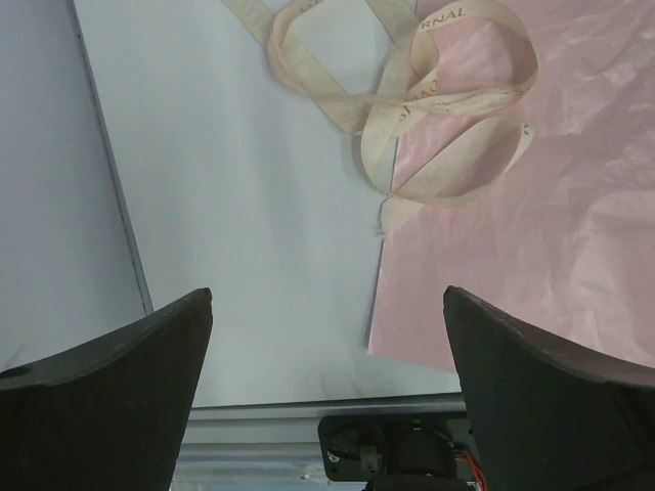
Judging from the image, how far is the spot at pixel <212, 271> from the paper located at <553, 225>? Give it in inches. ~11.9 inches
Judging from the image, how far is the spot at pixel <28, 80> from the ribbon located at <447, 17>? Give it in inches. ~14.3 inches
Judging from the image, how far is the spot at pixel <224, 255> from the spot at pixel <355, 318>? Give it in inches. ~5.4 inches
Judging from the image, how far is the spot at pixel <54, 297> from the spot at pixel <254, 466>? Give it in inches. ~10.2 inches
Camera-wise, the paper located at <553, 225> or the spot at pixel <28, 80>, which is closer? The paper located at <553, 225>
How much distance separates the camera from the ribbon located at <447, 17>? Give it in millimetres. ~321 millimetres
